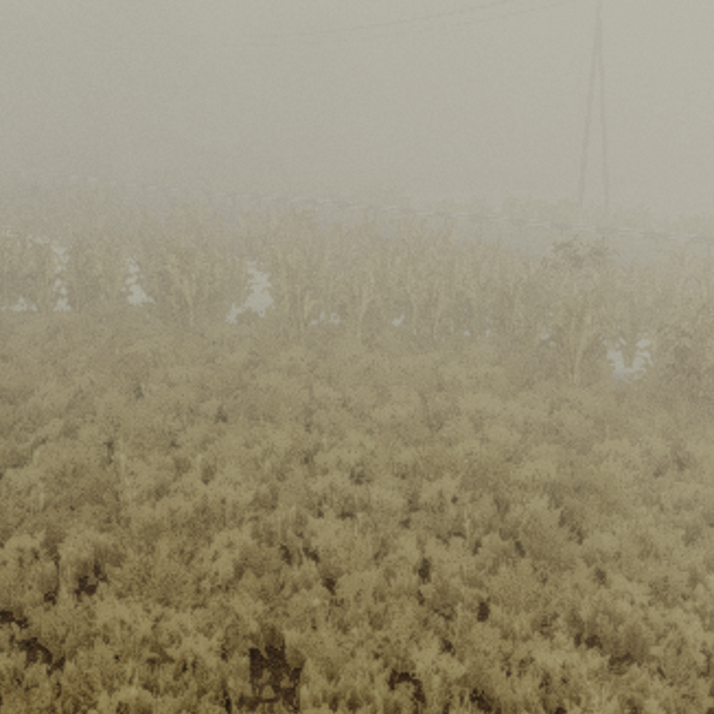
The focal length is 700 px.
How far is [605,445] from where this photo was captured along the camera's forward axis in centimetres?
975

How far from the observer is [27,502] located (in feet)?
26.8

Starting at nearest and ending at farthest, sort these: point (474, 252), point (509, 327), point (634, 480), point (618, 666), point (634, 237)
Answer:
point (618, 666) → point (634, 480) → point (509, 327) → point (474, 252) → point (634, 237)

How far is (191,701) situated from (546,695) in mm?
2808

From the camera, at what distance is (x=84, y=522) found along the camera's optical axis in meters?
7.98

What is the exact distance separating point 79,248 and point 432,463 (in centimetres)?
1471

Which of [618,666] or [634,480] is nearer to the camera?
[618,666]

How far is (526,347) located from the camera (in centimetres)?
1305

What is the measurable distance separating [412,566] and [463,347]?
7679 mm

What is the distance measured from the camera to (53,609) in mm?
6697

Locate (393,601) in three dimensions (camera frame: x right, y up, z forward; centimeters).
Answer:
(36, -221, 673)

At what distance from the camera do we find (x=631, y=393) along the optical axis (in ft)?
39.4

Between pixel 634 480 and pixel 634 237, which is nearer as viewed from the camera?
pixel 634 480

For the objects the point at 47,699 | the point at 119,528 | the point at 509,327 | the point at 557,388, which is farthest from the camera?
the point at 509,327

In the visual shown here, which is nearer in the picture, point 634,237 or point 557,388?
point 557,388

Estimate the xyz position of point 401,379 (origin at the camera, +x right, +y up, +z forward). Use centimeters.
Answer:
(83, -34, 1239)

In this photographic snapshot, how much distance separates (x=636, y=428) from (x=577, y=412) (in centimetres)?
97

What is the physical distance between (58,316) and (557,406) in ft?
35.1

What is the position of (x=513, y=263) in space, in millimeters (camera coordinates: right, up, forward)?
(4387, 2650, 19048)

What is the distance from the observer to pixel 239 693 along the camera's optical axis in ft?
20.3

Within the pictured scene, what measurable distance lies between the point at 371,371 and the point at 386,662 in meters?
7.10

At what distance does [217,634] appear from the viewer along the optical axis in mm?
6328

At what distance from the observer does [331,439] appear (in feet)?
33.8
